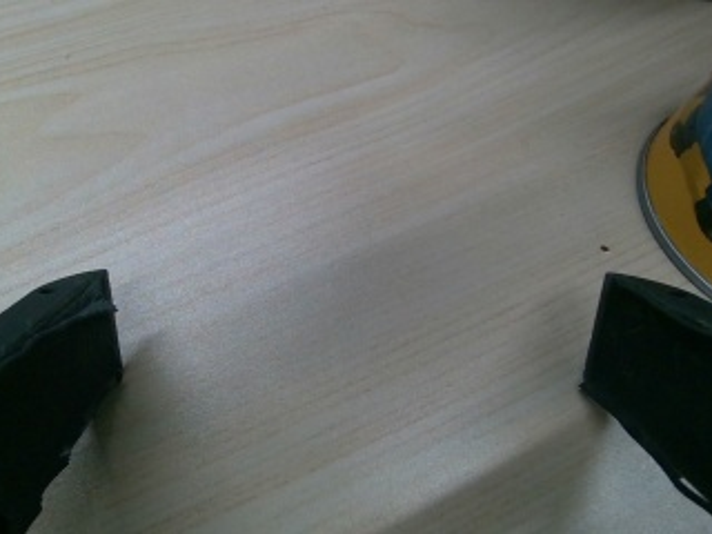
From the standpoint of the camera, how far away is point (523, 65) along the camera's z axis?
0.140m

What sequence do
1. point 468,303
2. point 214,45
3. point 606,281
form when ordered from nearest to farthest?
1. point 606,281
2. point 468,303
3. point 214,45

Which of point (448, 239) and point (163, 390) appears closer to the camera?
point (163, 390)

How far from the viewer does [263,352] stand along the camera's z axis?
3.79 inches

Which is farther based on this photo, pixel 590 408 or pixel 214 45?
pixel 214 45

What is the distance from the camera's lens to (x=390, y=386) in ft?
0.314

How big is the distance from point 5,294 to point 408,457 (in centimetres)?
8.9

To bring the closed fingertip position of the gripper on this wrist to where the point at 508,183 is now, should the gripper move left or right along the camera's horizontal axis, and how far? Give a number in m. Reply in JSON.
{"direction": "right", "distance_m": 0.038}

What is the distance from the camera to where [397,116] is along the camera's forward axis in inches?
5.02

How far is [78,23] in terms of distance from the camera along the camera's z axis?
5.30 inches

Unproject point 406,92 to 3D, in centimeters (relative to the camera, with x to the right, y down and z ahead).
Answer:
(1.3, -4.7, 13.2)

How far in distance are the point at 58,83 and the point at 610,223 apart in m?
0.145

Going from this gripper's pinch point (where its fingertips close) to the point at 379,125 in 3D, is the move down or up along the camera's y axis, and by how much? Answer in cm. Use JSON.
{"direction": "up", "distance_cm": 4.4}

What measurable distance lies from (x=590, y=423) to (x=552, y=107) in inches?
3.21

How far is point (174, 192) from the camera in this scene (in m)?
0.111

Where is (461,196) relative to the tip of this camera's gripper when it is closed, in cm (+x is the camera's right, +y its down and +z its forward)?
(2.6, -2.4, 0.4)

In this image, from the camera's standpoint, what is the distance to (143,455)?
8.6cm

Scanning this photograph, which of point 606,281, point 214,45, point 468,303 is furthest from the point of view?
point 214,45

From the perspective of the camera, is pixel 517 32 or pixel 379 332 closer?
pixel 379 332

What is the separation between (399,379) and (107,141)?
91 millimetres

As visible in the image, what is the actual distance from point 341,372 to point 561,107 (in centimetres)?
9.3

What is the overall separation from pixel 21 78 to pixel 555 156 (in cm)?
14.3

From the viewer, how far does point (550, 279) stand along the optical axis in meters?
0.110

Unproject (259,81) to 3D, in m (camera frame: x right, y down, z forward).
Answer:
(-0.026, -0.051, 0.129)

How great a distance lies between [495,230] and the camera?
4.50 inches

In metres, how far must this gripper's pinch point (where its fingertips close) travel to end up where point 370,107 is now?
0.052

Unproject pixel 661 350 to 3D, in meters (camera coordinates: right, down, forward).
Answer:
(0.043, 0.012, 0.073)
